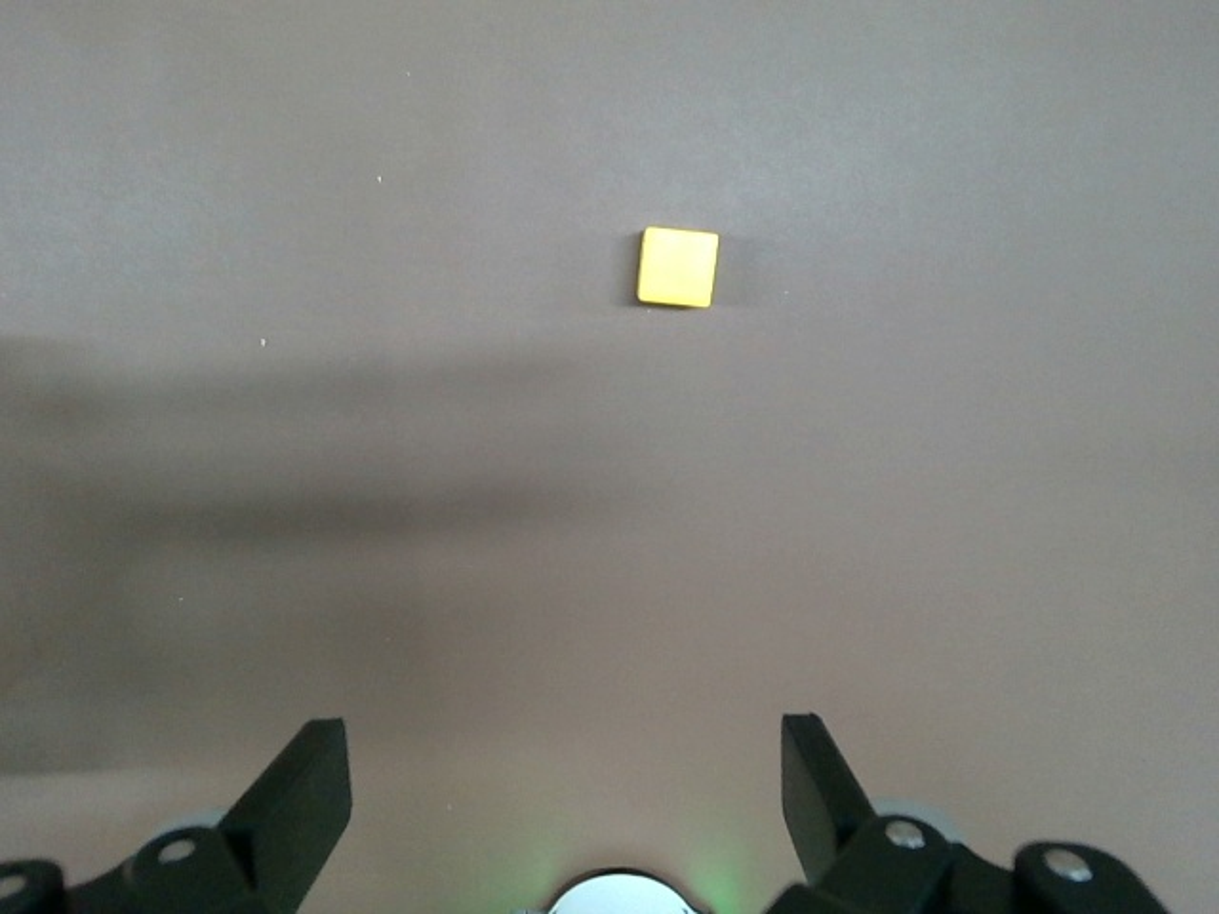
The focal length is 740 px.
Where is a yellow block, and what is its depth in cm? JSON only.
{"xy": [679, 256], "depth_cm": 51.8}
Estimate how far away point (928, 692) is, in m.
0.646
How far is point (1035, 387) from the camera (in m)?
0.573
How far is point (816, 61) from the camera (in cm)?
51.4
